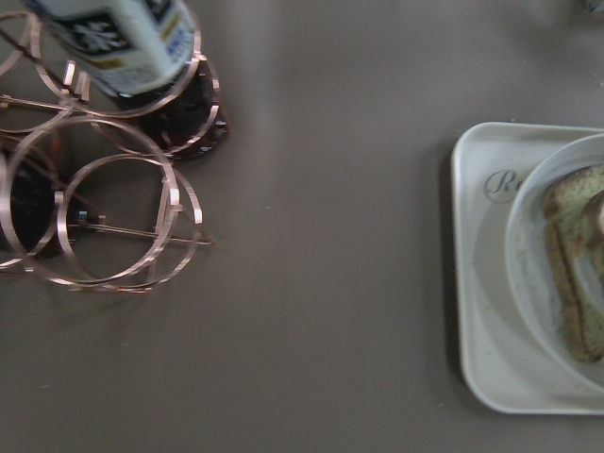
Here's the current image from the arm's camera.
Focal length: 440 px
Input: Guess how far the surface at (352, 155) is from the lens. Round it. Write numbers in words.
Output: thirty-five centimetres
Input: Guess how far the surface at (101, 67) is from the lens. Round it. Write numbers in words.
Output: twenty-two centimetres
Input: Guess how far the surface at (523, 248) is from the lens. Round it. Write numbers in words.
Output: thirty-two centimetres
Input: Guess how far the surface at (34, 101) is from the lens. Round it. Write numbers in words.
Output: thirty-five centimetres
